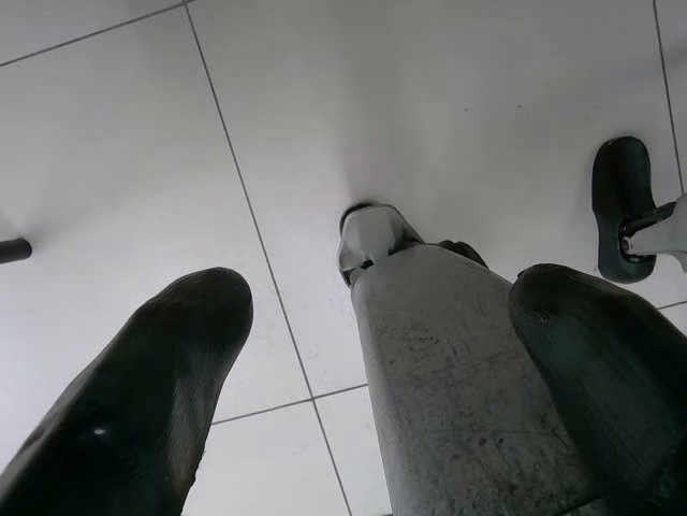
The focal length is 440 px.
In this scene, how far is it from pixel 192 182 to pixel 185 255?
101mm

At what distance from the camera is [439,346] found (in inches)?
5.14

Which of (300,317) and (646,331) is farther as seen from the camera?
(300,317)

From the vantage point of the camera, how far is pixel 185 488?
0.071m

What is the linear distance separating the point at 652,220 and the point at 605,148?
117 millimetres

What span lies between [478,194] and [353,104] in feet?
0.669

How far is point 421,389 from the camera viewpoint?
0.116m

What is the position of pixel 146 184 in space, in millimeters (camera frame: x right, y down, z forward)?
(-273, -97, 581)

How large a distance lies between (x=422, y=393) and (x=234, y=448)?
25.06 inches

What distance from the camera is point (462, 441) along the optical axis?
99 mm

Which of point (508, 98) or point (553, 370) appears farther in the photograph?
point (508, 98)

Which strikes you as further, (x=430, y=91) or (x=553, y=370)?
(x=430, y=91)

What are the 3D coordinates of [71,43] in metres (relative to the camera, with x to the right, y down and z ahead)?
(-0.359, -0.274, 0.555)

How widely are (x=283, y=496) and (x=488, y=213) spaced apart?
52.4 cm

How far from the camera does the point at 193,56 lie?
553 mm

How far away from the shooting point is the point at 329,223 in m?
0.596

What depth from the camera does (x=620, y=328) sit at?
70 mm

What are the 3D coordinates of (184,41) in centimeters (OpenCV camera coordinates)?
(-21.1, -27.4, 55.0)

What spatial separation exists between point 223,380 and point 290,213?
20.13 inches

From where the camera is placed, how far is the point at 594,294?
79 mm

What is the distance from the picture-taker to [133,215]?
0.590m
